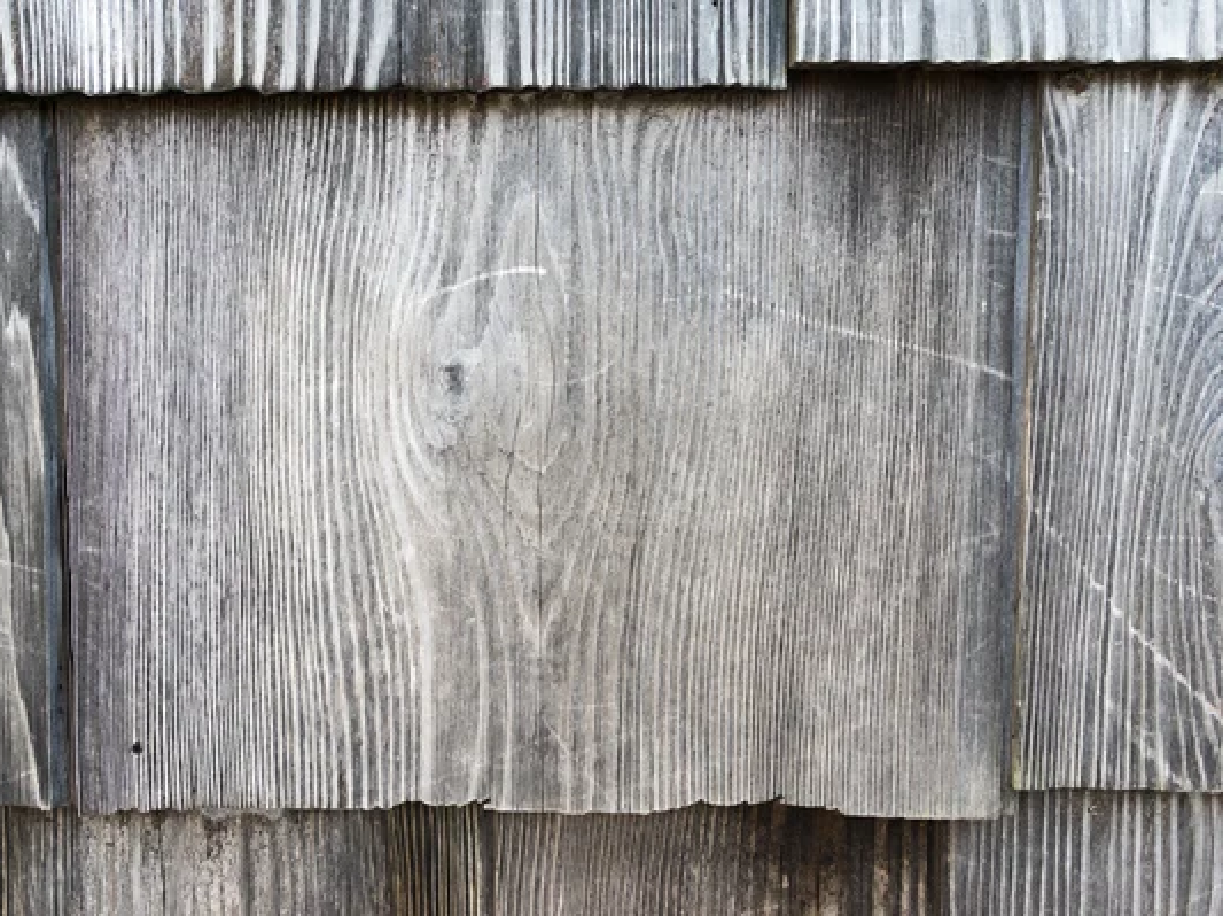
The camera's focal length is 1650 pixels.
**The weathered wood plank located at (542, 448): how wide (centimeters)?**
17.5 cm.

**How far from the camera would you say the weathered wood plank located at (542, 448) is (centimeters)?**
30.7 cm.

